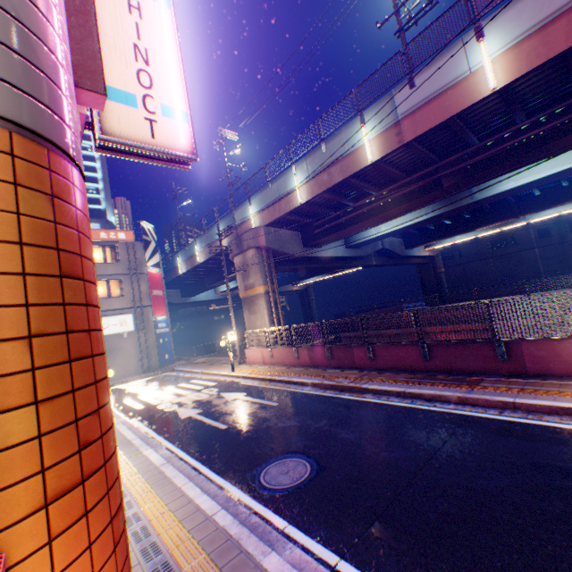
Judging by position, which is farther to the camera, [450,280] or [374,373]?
[450,280]

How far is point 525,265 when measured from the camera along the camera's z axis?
41.7 m

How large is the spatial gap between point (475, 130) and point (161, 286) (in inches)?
1070

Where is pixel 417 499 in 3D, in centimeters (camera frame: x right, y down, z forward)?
(206, 333, 446)

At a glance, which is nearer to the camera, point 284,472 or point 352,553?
point 352,553

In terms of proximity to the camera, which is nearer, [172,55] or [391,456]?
[172,55]

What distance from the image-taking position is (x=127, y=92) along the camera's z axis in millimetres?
4047

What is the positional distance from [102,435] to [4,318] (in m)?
1.05

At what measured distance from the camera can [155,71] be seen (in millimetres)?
4379

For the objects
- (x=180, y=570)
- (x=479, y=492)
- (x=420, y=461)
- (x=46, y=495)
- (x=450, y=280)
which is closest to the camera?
(x=46, y=495)

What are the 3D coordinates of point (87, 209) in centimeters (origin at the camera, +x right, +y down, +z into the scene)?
(-171, -66, 246)

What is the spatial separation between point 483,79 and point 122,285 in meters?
26.8

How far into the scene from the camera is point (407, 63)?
474 inches

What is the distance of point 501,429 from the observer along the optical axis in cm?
603

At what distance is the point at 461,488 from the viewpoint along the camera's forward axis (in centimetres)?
453

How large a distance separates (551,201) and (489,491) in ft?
94.9

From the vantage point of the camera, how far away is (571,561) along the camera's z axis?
3129 millimetres

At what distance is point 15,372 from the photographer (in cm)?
164

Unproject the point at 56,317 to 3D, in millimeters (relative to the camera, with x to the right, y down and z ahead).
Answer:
(-1514, 210, 1889)

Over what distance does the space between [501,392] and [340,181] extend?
464 inches

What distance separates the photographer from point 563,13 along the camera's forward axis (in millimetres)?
8656

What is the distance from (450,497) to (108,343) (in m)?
25.5

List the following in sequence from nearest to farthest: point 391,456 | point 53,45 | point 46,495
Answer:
point 46,495
point 53,45
point 391,456
